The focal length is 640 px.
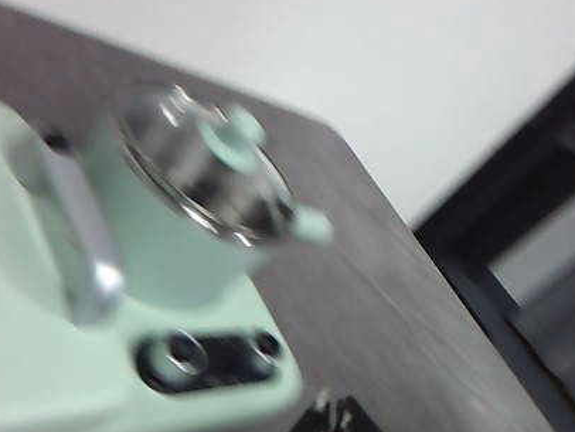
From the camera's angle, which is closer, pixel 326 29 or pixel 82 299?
pixel 82 299

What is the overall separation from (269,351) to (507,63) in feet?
3.371

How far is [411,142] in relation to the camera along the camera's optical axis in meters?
1.381

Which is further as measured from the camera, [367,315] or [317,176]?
[317,176]

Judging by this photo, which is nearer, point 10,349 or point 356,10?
point 10,349

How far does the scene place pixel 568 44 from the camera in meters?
1.354

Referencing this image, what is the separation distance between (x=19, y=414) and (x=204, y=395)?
14.6 centimetres

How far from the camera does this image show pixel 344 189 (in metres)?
1.050

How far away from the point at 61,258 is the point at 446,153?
1214mm

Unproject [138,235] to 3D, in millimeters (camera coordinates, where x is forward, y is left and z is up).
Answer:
(435, 99, -14)

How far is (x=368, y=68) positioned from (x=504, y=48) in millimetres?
317

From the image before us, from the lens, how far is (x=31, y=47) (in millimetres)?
731

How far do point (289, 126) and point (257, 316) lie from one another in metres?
0.594

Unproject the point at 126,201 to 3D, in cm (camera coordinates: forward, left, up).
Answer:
(43.0, 10.4, 0.9)

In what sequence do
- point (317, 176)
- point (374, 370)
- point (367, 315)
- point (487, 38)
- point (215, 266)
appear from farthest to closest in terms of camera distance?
point (487, 38), point (317, 176), point (367, 315), point (374, 370), point (215, 266)

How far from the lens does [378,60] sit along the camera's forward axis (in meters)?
1.133

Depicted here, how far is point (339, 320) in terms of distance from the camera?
74.6cm

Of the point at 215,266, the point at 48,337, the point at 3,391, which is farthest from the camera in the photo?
the point at 215,266

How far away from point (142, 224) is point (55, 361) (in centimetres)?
11.6

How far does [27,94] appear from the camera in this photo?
2.173ft

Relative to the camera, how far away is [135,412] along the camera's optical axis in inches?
15.33

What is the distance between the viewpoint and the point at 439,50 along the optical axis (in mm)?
1182

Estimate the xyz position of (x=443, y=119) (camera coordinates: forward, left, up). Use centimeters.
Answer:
(136.6, -33.2, 20.5)
